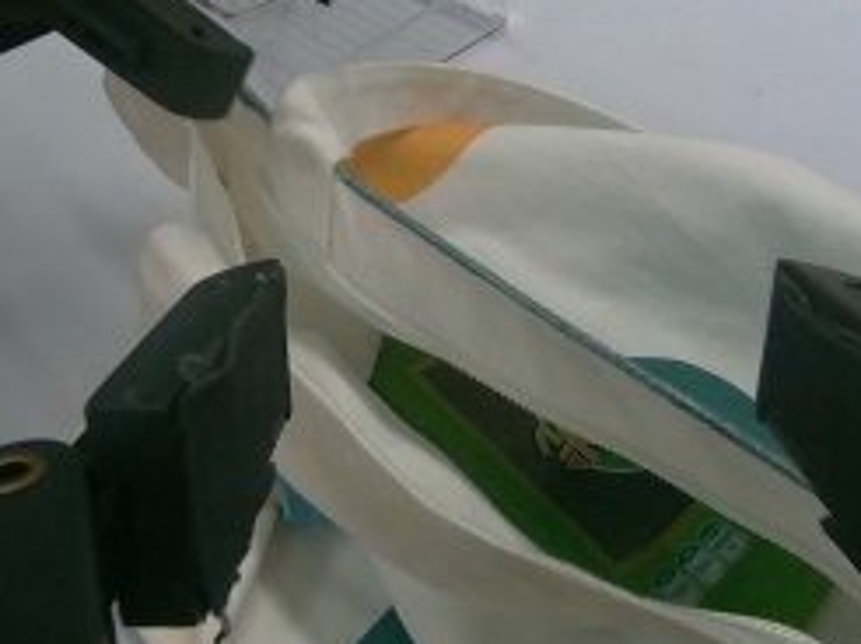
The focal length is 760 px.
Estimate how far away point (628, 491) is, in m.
0.222
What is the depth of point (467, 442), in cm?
23.6
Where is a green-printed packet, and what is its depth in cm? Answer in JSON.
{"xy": [575, 509], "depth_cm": 22.0}
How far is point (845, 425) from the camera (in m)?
0.081
